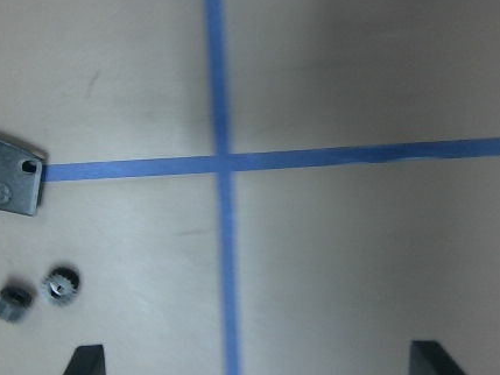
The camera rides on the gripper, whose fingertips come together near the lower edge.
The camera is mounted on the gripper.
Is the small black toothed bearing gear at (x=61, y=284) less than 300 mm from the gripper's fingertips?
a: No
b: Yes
b
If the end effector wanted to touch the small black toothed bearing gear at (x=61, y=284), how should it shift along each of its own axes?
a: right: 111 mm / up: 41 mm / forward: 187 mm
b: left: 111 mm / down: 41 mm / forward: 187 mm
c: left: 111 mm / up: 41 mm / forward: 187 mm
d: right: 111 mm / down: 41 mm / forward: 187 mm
b
